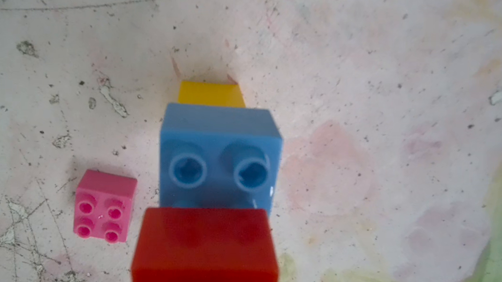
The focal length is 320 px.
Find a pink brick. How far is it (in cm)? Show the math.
Position in the image: (103, 203)
Endpoints: (97, 237), (108, 174)
Size in pixels = √((108 - 97)² + (237 - 174)²) = 64 px
Real size ≈ 3.6 cm
Distance = focal length · real size / size in pixels = 320 · 3.6 / 64 = 18.0 cm
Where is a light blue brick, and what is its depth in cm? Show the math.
Position in the image: (221, 145)
Endpoints: (160, 154), (280, 162)
Size in pixels = √((280 - 160)² + (162 - 154)²) = 120 px
Real size ≈ 3.1 cm
Distance = focal length · real size / size in pixels = 320 · 3.1 / 120 = 8.3 cm
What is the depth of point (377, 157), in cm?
19.2
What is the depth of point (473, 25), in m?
0.16
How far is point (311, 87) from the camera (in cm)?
17.4
